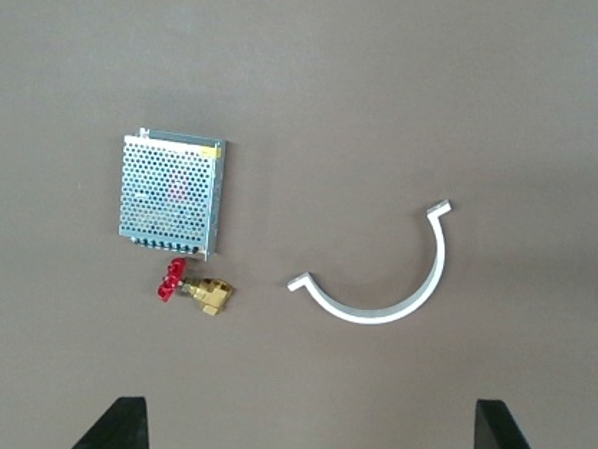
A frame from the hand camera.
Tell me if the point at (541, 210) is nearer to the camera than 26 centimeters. nope
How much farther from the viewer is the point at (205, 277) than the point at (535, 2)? 11.3 centimeters
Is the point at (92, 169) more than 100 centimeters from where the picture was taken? nope
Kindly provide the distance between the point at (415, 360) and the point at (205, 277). 26.2 centimeters
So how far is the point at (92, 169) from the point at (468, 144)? 42.1 centimeters
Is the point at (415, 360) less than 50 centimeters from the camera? nope
